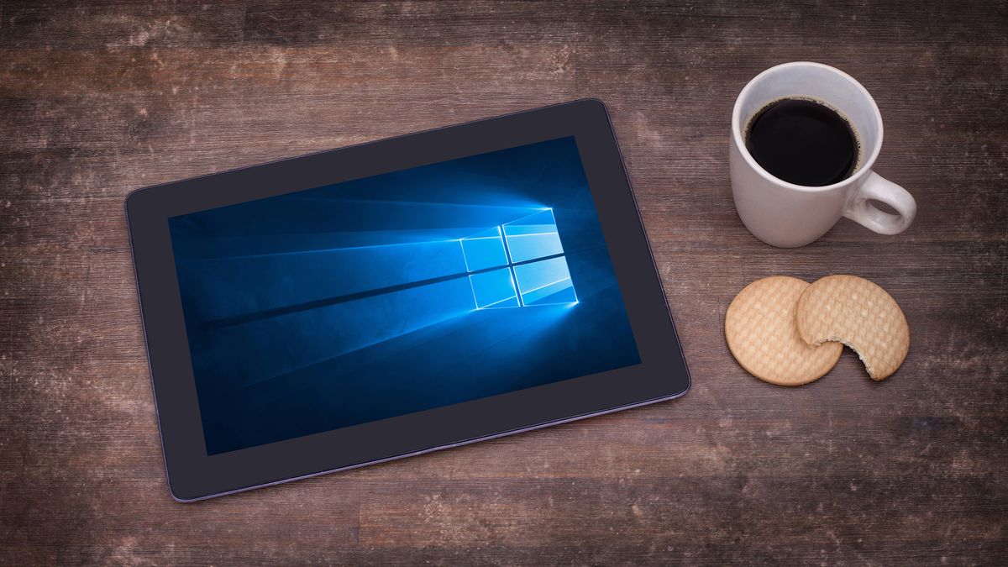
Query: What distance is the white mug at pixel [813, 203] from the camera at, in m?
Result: 0.483 m.
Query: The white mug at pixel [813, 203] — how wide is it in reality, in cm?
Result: 7.8 cm.
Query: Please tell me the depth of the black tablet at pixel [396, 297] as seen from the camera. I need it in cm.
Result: 53.3 cm.
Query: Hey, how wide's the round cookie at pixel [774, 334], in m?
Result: 0.059 m.
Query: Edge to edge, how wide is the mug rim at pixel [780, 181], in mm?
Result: 73 mm.
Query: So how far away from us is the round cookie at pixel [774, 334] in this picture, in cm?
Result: 52.4 cm.
